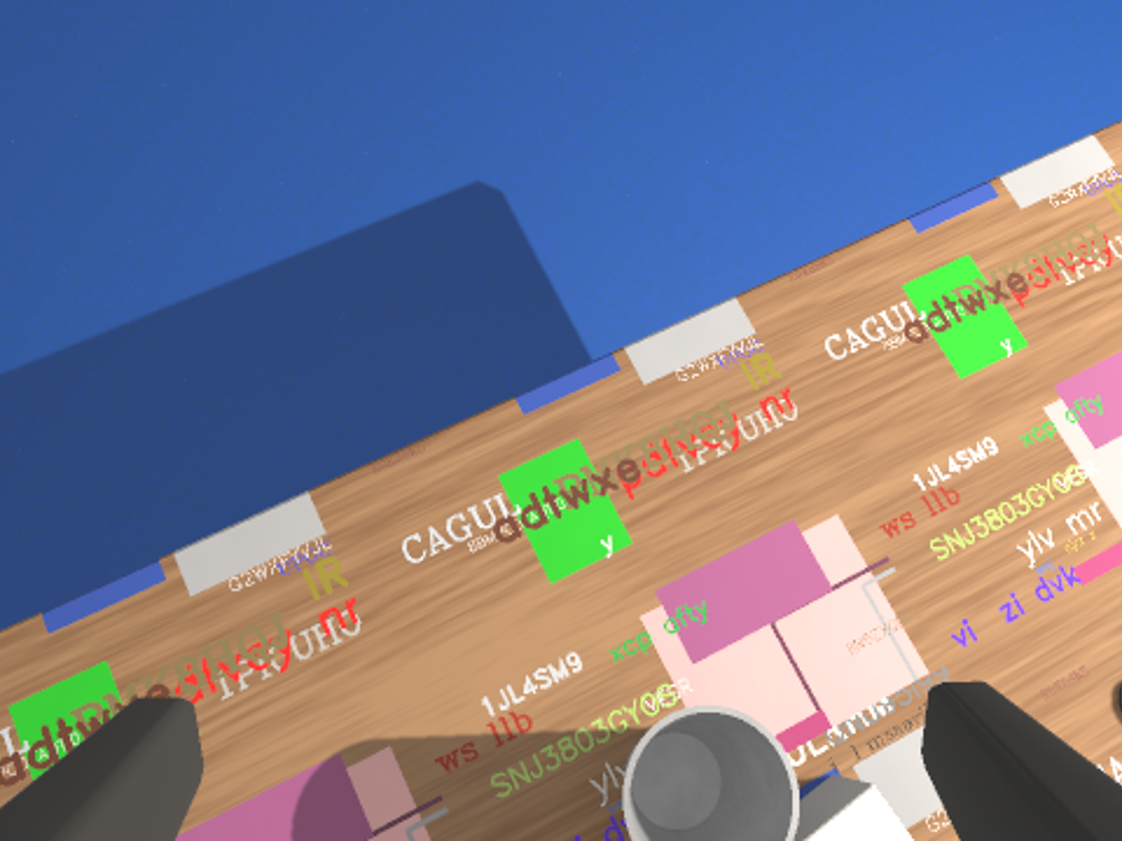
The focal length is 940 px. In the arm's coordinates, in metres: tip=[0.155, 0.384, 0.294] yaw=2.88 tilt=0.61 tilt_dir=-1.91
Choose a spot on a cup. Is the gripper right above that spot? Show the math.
Cup: at (709, 781)
Going straight down, the gripper lands at: (523, 705)
Offset right in the image ~ 0.094 m
Offset up in the image ~ -0.039 m
Image right, in the arm's axes = (cos(yaw), sin(yaw)) = (cos(2.88), sin(2.88)) = (-0.966, 0.259)
Image up, in the arm's axes = (-sin(yaw), cos(yaw)) = (-0.259, -0.966)
Move = offset right * image right + offset up * image up = 0.094 * (-0.966, 0.259) + (-0.039) * (-0.259, -0.966) = (-0.081, 0.062) m
Target = tip + move = (0.155, 0.384) + (-0.081, 0.062) = (0.074, 0.446) m
Length of the move = sqrt((-0.081)**2 + 0.062**2) = 0.102 m
Lined up (within 0.02 m)? 0.102 >= 0.02, so no
